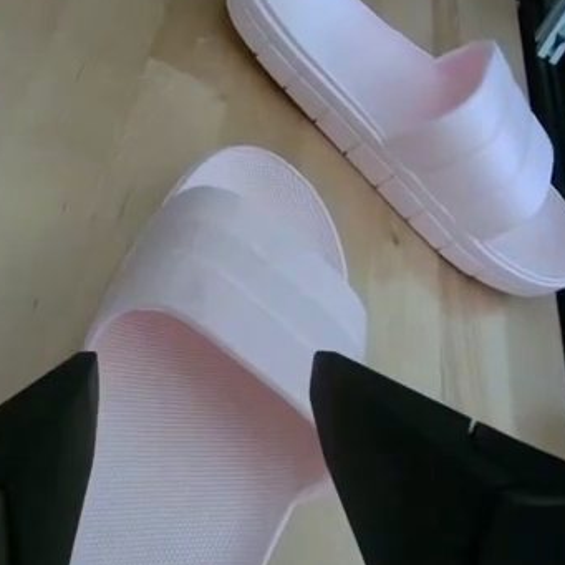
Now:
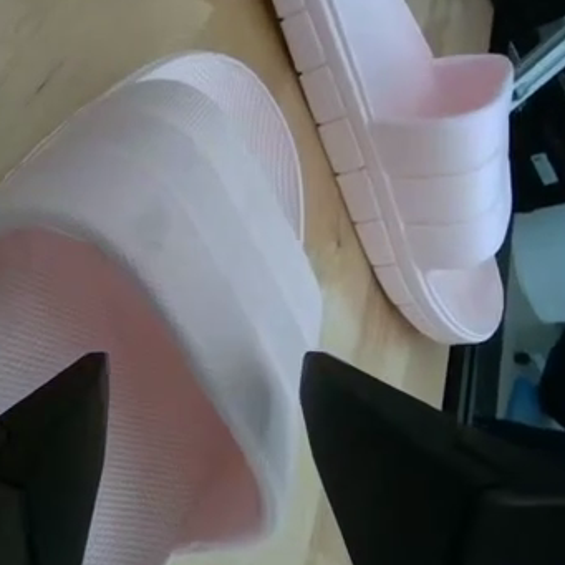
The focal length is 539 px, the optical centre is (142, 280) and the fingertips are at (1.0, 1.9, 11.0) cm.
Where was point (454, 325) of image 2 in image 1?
[534, 278]
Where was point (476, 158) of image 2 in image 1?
[482, 137]
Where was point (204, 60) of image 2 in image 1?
[224, 155]
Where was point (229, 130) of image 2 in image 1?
[247, 203]
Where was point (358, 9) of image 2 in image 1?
[346, 53]
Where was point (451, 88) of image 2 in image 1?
[454, 80]
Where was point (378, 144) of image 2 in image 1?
[397, 154]
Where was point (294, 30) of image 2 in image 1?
[296, 92]
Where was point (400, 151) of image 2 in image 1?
[417, 153]
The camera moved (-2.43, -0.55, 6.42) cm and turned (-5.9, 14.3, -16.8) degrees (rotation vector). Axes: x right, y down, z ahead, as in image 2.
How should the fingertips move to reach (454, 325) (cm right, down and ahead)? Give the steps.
In image 1: (534, 278)
Lens distortion: small
Without the rotation = (534, 278) rotated by (5.9, -14.3, 16.8) degrees = (351, 307)
Disparity in x = 351 - 454 = -103 px
Pixels from centre = 351 - 142 = 209 px
Depth = (focal length * move right - pixels from centre * move ahead) / disparity = (539 * (-2.43) - 209 * 6.42) / (-103) = (-1309.77 - 1341.78) / (-103) = -2651.55 / (-103) = 25.7 cm
Right of the camera = (x - centre x) * depth / focal length = (454 - 142) * 25.7 / 539 = 14.9 cm
Down from the camera = (y - centre y) * depth / focal length = (325 - 280) * 25.7 / 539 = 2.1 cm
Offset = (right, down, depth) - fingertips = (14.9, 2.1, 25.7) - (1.0, 1.9, 11.0) = (13.9, 0.2, 14.7) cm
Is that point where the fingertips would close? no
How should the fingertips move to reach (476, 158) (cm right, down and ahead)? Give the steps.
In image 1: (482, 137)
Lens distortion: small
Without the rotation = (482, 137) rotated by (5.9, -14.3, 16.8) degrees = (354, 175)
Disparity in x = 354 - 476 = -122 px
Pixels from centre = 354 - 142 = 212 px
Depth = (focal length * move right - pixels from centre * move ahead) / disparity = (539 * (-2.43) - 212 * 6.42) / (-122) = (-1309.77 - 1361.04) / (-122) = -2670.81 / (-122) = 21.9 cm
Right of the camera = (x - centre x) * depth / focal length = (476 - 142) * 21.9 / 539 = 13.6 cm
Down from the camera = (y - centre y) * depth / focal length = (158 - 280) * 21.9 / 539 = -5.0 cm
Offset = (right, down, depth) - fingertips = (13.6, -5.0, 21.9) - (1.0, 1.9, 11.0) = (12.6, -6.9, 10.9) cm
Is that point where the fingertips would close? no
